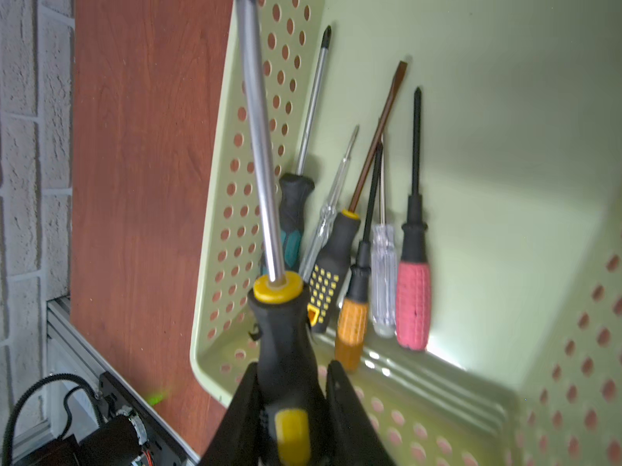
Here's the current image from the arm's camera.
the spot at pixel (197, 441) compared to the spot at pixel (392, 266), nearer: the spot at pixel (392, 266)
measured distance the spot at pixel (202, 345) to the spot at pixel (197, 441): 0.228 meters
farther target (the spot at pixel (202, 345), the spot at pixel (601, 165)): the spot at pixel (202, 345)
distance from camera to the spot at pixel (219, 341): 0.206 meters
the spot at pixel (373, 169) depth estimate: 0.192 meters
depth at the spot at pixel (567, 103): 0.145 meters
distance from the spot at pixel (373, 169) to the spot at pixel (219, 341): 0.171 meters
